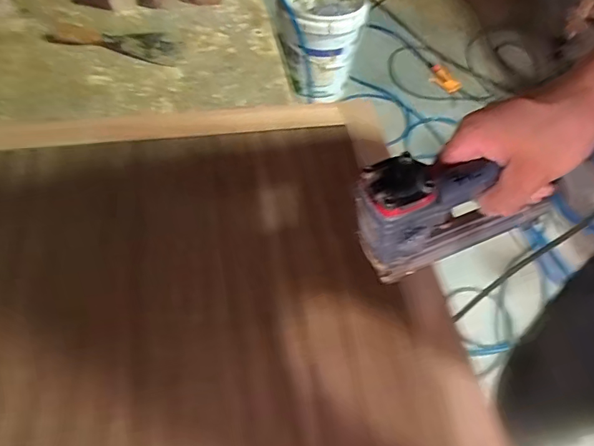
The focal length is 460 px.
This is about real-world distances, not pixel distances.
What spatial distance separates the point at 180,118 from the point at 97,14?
1.130 ft

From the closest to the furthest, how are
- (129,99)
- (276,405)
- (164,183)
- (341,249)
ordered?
(276,405) < (341,249) < (164,183) < (129,99)

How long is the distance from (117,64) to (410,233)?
57.4 centimetres

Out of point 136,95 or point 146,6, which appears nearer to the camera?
point 136,95

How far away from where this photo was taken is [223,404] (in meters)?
0.408

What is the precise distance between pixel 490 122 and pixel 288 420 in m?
0.295

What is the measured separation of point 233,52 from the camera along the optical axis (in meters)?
0.744

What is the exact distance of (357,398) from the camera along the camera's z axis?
41.3cm

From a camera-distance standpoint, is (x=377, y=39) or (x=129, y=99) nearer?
(x=129, y=99)

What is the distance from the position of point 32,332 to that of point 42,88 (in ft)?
1.382

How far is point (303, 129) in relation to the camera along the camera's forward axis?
610 millimetres

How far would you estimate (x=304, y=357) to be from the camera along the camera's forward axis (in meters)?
0.429

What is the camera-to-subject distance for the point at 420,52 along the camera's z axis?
1.942m

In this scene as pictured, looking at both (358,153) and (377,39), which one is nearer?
(358,153)

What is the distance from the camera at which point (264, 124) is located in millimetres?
612

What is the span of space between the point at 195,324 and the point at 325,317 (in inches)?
4.90

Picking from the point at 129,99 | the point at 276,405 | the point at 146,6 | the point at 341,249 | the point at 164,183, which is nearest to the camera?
the point at 276,405

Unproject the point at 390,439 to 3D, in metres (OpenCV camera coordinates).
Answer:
(0.079, 0.184, 0.394)

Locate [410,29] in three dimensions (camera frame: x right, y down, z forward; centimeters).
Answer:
(53.6, -91.6, 219.0)

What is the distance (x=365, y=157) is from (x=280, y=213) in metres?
0.140

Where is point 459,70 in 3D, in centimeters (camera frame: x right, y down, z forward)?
(66.1, -61.8, 188.5)

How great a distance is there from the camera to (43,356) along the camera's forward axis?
403 mm

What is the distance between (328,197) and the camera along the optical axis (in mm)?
554
